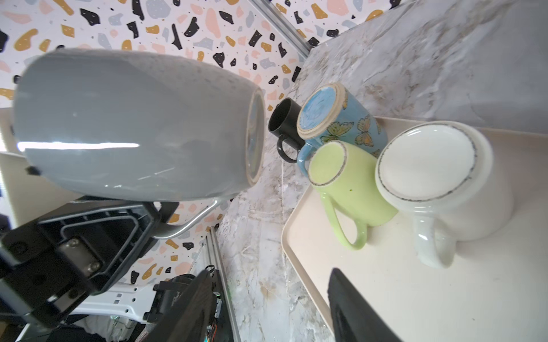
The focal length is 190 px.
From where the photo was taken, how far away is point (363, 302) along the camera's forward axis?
0.071m

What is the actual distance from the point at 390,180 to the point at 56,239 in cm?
26.4

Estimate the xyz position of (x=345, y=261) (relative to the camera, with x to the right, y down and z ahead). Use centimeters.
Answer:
(10.5, 11.9, 26.6)

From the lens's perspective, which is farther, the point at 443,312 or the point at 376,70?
the point at 376,70

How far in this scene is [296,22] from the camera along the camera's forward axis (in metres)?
0.632

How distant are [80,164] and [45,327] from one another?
12.1cm

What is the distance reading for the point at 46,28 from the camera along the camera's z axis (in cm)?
48.2

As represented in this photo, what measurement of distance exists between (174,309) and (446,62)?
39.1 centimetres

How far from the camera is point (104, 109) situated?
0.079 m

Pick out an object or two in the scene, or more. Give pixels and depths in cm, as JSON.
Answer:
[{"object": "white mug", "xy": [439, 183], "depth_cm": 14.8}]

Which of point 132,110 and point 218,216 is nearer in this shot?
point 132,110

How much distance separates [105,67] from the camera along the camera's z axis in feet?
0.269

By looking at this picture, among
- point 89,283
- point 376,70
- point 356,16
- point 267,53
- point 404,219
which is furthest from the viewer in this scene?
point 267,53

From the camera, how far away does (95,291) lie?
0.140 m

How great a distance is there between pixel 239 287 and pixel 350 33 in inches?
25.72

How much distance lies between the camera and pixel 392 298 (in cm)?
20.8

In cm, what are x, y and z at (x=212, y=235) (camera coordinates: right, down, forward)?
(-21.3, 22.5, 70.9)

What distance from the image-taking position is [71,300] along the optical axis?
138mm
